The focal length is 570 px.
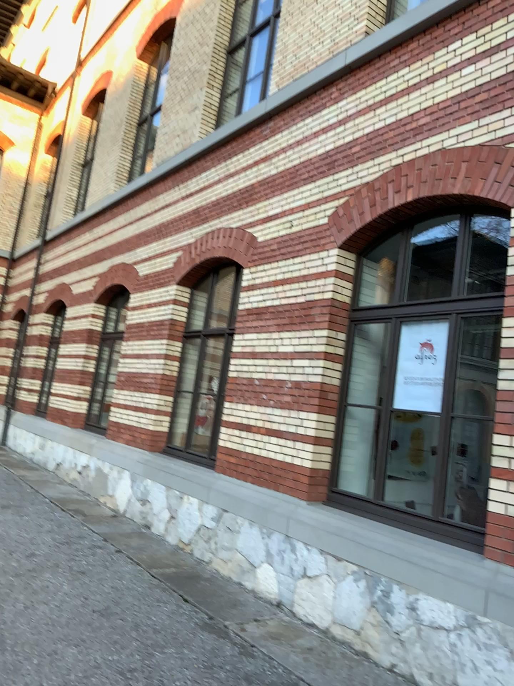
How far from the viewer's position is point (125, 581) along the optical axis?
4.84m

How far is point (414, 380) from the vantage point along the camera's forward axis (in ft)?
15.3

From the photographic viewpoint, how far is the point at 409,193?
4668 mm

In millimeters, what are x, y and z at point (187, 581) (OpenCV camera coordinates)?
(-603, 2158, 4984)

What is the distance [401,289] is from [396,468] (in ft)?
5.01

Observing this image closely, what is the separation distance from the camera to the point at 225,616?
432 centimetres

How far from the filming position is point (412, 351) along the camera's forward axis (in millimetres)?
4727

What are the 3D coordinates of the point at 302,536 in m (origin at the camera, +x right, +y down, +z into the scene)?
(0.39, 1.67, 4.75)

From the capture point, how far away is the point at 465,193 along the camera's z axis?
4.25 m

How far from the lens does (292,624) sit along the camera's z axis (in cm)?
429

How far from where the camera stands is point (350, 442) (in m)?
4.96

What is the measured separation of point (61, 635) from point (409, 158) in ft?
14.4

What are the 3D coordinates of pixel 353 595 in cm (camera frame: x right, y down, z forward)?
(72, 191, 418)

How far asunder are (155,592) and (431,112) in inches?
179

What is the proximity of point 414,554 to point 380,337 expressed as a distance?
5.89 ft

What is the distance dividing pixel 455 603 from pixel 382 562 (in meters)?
0.60

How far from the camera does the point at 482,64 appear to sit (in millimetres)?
4270
